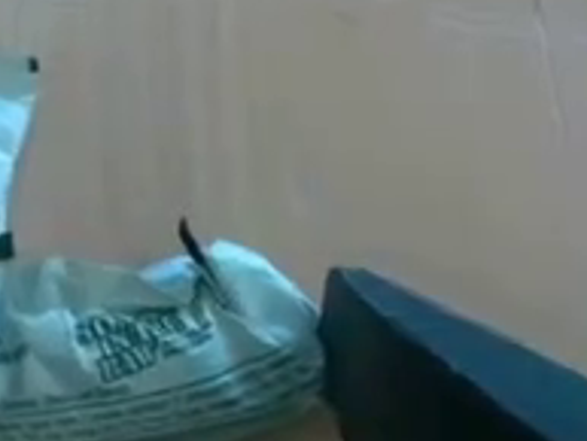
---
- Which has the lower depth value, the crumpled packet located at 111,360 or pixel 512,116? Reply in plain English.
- Of the crumpled packet located at 111,360 and pixel 512,116, the one in front from the camera's view is the crumpled packet located at 111,360.
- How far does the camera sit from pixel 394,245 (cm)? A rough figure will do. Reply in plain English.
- Pixel 394,245 appears at a camera distance of 12 cm.
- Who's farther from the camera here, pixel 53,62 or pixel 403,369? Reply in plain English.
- From the camera's viewpoint, the farther of pixel 53,62 and pixel 403,369 is pixel 53,62.
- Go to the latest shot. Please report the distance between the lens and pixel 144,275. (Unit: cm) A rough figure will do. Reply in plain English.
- Looking through the camera, pixel 144,275 is about 11 cm away.
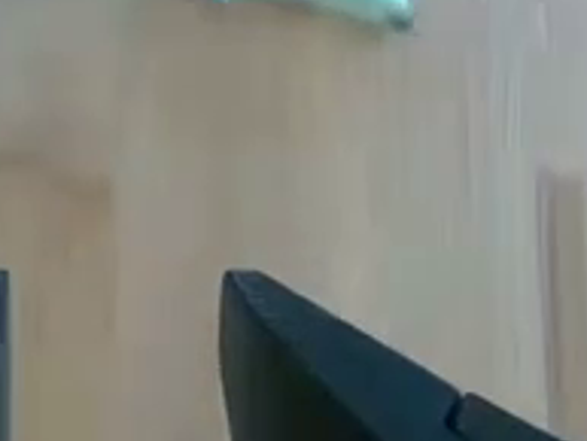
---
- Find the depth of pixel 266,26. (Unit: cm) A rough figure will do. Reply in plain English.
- The camera depth at pixel 266,26 is 21 cm.
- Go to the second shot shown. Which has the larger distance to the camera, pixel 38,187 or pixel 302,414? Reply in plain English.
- For pixel 38,187 versus pixel 302,414, the deeper object is pixel 38,187.
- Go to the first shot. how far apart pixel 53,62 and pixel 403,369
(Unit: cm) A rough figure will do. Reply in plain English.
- Pixel 53,62 and pixel 403,369 are 6 cm apart.
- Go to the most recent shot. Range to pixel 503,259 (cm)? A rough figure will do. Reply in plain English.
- Pixel 503,259 has a depth from the camera of 22 cm.
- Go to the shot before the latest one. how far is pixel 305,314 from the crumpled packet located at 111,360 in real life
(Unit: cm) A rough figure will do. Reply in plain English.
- The segment joining the crumpled packet located at 111,360 and pixel 305,314 has a length of 2 cm.
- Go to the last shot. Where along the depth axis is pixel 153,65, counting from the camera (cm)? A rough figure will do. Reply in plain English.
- The depth of pixel 153,65 is 20 cm.
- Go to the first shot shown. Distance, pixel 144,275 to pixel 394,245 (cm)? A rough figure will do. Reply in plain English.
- The vector from pixel 144,275 to pixel 394,245 has a length of 3 cm.
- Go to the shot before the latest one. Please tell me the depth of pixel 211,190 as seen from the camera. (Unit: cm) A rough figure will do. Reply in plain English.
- Pixel 211,190 is at a depth of 12 cm.
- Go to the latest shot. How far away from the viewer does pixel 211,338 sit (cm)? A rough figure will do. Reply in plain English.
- The depth of pixel 211,338 is 19 cm.
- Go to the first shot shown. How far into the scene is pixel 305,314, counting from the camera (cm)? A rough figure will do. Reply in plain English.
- Pixel 305,314 appears at a camera distance of 11 cm.
